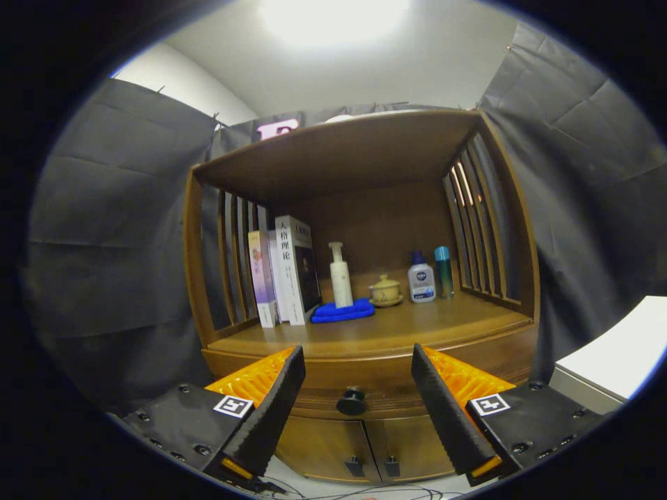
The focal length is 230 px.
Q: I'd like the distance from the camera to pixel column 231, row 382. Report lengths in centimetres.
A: Its depth is about 8.8 cm.
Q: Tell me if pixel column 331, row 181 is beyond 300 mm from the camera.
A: yes
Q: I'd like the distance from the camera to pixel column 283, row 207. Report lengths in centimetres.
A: It's 69.9 cm away.
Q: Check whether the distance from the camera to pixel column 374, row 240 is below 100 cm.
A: yes
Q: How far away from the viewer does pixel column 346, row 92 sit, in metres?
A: 1.715 m.
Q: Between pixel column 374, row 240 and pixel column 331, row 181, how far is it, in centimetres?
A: approx 22.1 cm
